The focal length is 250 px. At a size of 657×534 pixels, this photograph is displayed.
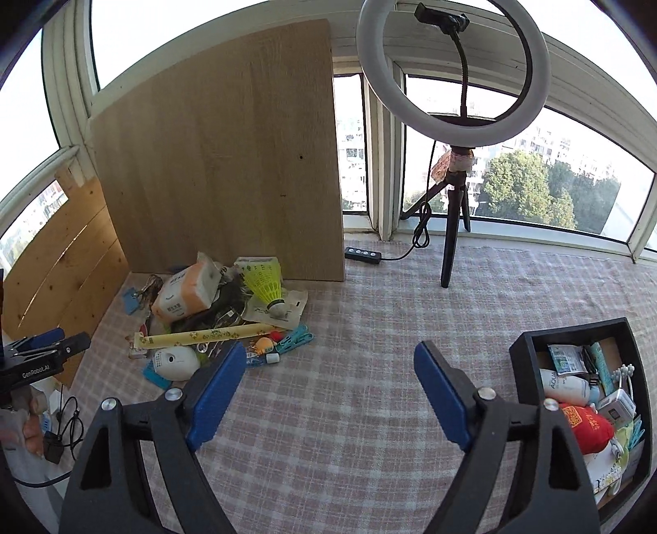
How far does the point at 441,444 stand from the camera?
22.6 cm

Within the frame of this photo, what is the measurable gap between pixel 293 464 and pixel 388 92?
439 mm

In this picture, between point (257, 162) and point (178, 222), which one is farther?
point (178, 222)

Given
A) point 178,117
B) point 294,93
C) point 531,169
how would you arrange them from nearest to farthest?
point 294,93 → point 178,117 → point 531,169

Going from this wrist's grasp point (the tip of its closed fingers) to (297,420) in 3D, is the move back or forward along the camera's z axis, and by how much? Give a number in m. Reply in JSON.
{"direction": "forward", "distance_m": 0.142}

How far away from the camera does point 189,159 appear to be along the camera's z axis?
32.9cm

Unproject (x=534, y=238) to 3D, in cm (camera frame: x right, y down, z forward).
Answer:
(46.1, -8.0, 42.9)

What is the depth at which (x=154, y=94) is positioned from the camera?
26.1 centimetres

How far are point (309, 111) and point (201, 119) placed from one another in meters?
0.17

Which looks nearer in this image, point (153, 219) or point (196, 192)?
point (196, 192)

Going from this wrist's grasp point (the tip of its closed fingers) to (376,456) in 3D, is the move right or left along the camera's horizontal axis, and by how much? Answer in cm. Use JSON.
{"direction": "right", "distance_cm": 5.2}

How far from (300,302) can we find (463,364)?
262mm

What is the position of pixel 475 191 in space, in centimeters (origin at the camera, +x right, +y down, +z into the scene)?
(29.5, -16.6, 43.2)

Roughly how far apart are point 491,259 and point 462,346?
8.26 inches

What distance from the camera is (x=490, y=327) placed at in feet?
1.06

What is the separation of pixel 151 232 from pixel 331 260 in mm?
381

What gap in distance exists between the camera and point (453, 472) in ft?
0.65

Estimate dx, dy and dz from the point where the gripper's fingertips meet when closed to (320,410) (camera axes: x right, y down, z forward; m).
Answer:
(-0.013, 0.131, 0.149)

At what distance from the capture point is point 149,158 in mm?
333

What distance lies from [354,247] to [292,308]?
16.9 cm

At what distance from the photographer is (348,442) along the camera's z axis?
0.25m

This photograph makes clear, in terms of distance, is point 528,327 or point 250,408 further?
point 528,327

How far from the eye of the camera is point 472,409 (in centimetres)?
6.4

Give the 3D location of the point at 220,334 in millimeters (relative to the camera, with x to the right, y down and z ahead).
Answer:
(-149, 83, 318)

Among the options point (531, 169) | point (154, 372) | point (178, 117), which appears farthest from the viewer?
point (531, 169)

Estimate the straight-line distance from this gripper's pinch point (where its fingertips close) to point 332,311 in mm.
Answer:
254

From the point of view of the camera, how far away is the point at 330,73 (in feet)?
0.79
